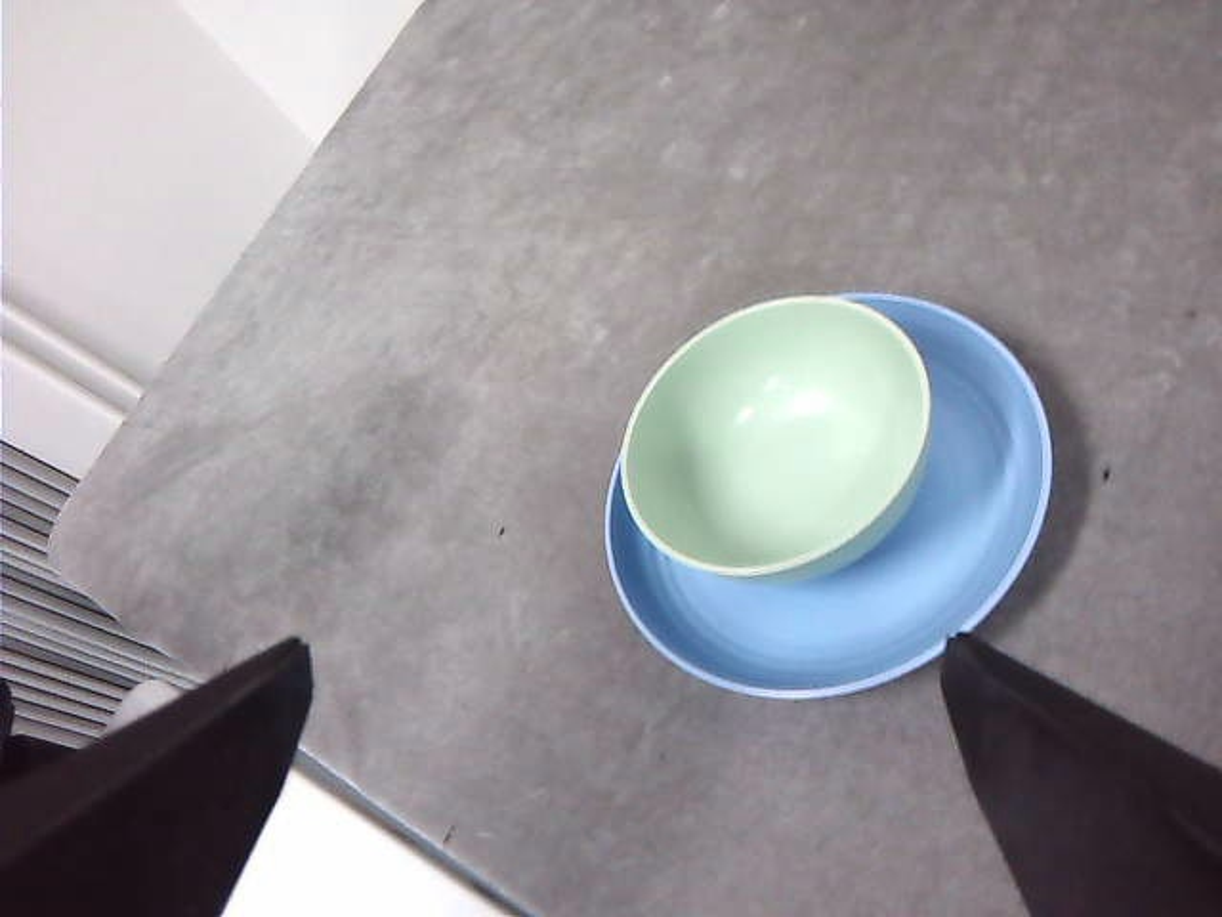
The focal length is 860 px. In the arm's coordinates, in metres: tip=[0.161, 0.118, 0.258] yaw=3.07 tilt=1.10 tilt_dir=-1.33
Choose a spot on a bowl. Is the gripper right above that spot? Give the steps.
Bowl: at (778, 436)
Where the gripper would land: below the image
Error right in the image ≈ -0.046 m
Error up in the image ≈ 0.210 m
Image right, in the arm's axes = (cos(yaw), sin(yaw)) = (cos(3.07), sin(3.07)) = (-0.997, 0.072)
Image up, in the arm's axes = (-sin(yaw), cos(yaw)) = (-0.072, -0.997)
Move = error right · image right + error up · image up = -0.046 · (-0.997, 0.072) + 0.210 · (-0.072, -0.997) = (0.031, -0.213) m
Target = tip + move = (0.161, 0.118) + (0.031, -0.213) = (0.192, -0.095) m
Length of the move = √(0.031² + (-0.213)²) = 0.215 m
Lined up (within 0.02 m)? 0.215 ≥ 0.02, so no
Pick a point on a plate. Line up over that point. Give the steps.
Plate: at (974, 505)
Where the gripper would land: below the image
Error right in the image ≈ 0.030 m
Error up in the image ≈ 0.151 m
Image right, in the arm's axes = (cos(yaw), sin(yaw)) = (cos(3.07), sin(3.07)) = (-0.997, 0.072)
Image up, in the arm's axes = (-sin(yaw), cos(yaw)) = (-0.072, -0.997)
Move = error right · image right + error up · image up = 0.030 · (-0.997, 0.072) + 0.151 · (-0.072, -0.997) = (-0.041, -0.148) m
Target = tip + move = (0.161, 0.118) + (-0.041, -0.148) = (0.120, -0.030) m
Length of the move = √((-0.041)² + (-0.148)²) = 0.154 m
Lined up before the move (within 0.02 m)? 0.154 ≥ 0.02, so no
